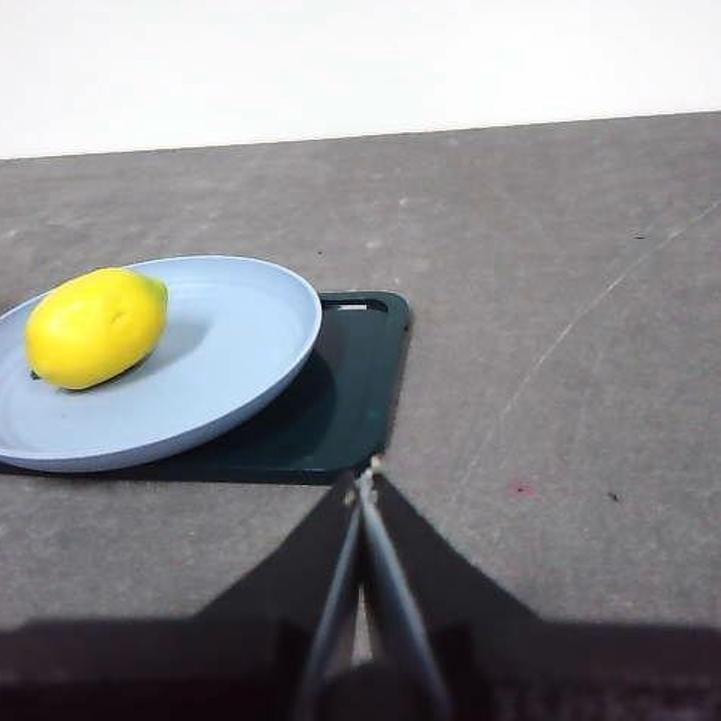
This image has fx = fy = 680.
> After turning this image 90 degrees to the right, is the lemon seen at x=101, y=322 in the top or bottom half?
(1) bottom
(2) top
(2) top
> Does the part of the plate seen at x=245, y=316 lie within pixel columns width / 2 to width?
(1) yes
(2) no
(2) no
